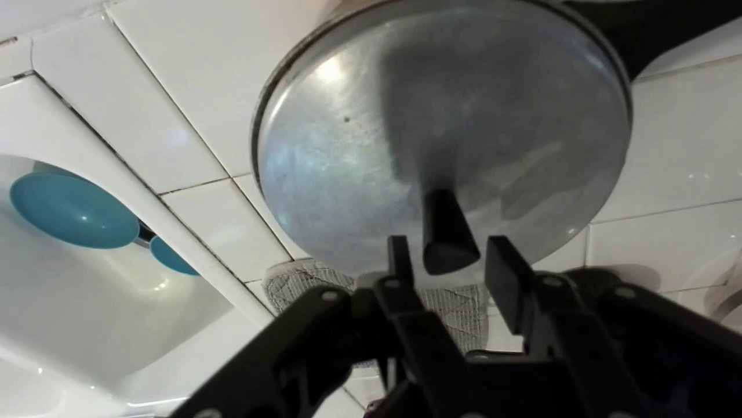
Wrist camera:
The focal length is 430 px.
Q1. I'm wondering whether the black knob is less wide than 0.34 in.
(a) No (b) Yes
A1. (a)

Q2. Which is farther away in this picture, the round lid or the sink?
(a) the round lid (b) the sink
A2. (b)

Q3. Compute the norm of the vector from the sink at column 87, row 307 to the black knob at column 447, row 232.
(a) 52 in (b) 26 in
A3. (b)

